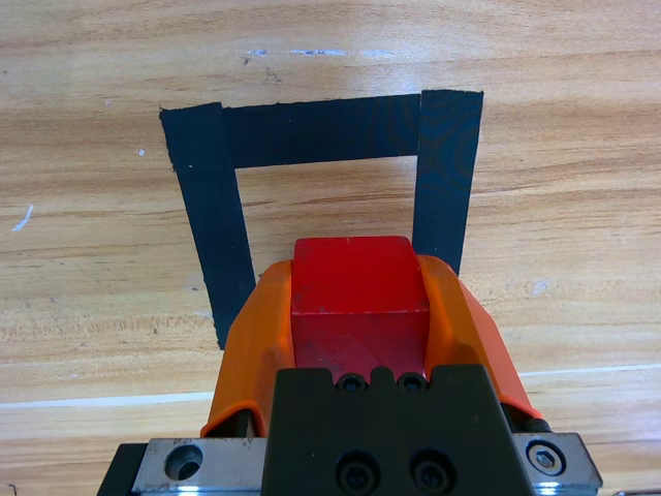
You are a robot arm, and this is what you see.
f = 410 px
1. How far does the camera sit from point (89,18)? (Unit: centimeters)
The camera sees point (89,18) at a depth of 11.4 centimetres.
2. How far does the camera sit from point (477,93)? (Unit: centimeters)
The camera sees point (477,93) at a depth of 12.8 centimetres.
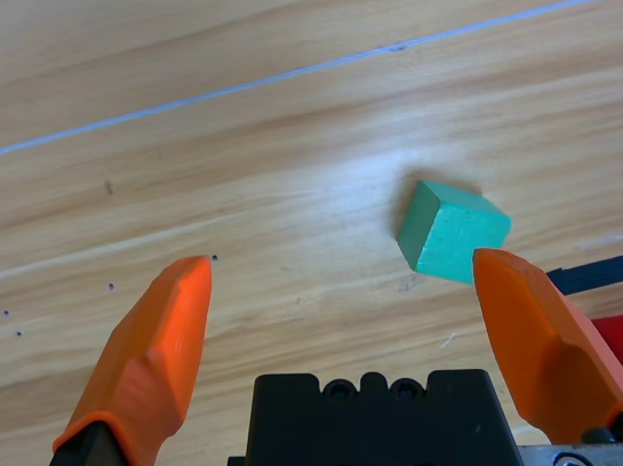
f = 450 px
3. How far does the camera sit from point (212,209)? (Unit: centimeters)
The camera sees point (212,209) at a depth of 25.8 centimetres.
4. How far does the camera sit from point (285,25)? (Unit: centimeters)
The camera sees point (285,25) at a depth of 22.4 centimetres.
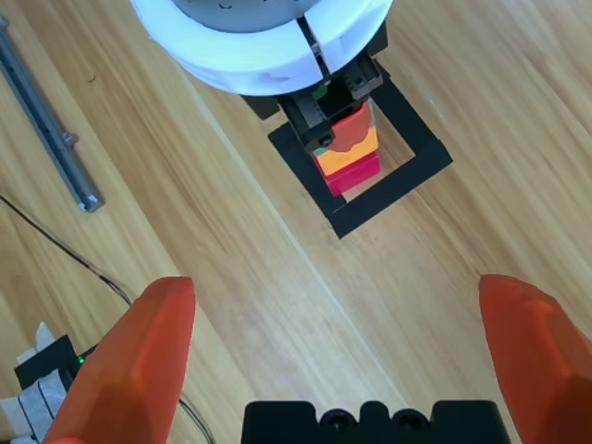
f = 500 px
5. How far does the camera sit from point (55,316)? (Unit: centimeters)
The camera sees point (55,316) at a depth of 41.1 centimetres.
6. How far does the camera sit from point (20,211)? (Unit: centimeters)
The camera sees point (20,211) at a depth of 43.5 centimetres.
